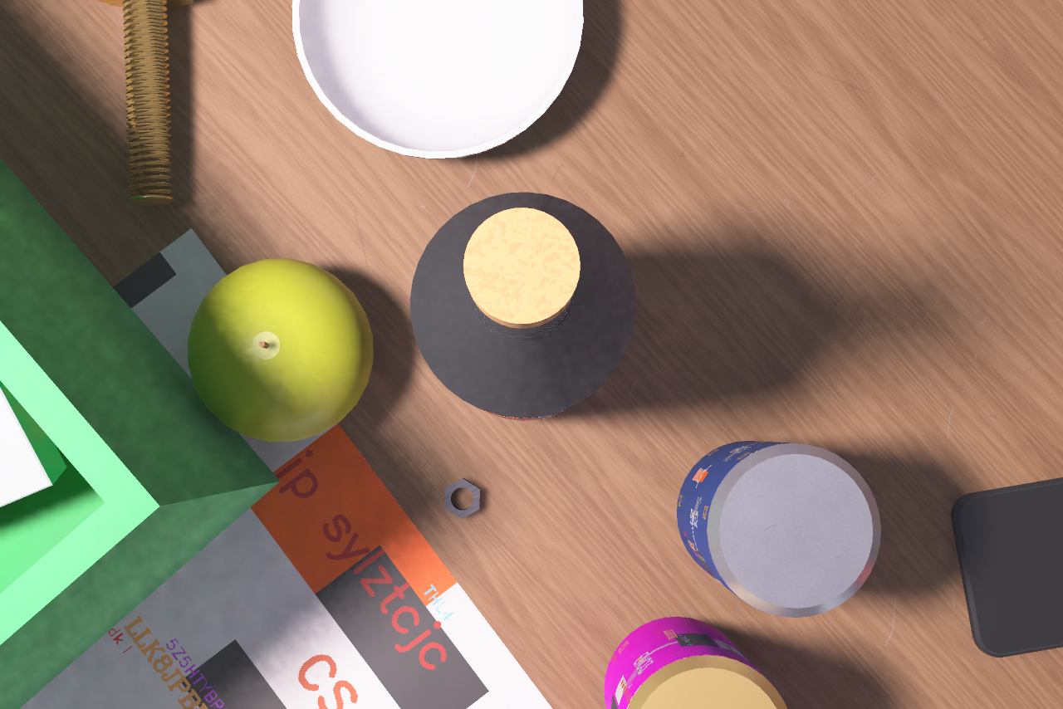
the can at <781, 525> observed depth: 54.8 cm.
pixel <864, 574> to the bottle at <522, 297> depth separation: 17.6 cm.
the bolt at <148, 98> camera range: 64.9 cm.
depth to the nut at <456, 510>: 66.1 cm.
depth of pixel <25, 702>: 66.1 cm.
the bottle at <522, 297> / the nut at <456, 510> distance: 30.2 cm.
